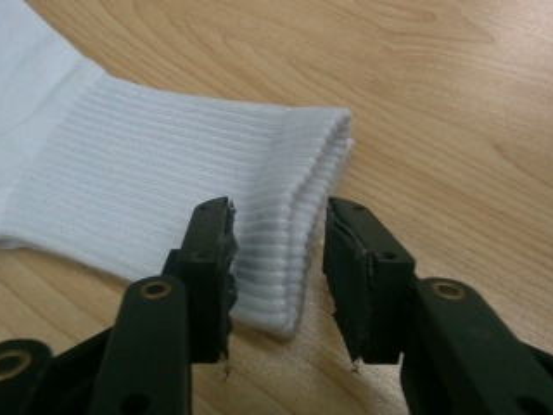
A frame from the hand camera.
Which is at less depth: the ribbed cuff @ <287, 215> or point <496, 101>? the ribbed cuff @ <287, 215>
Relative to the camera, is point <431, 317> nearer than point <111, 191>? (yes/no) yes
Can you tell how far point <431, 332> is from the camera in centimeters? roughly 6.4cm
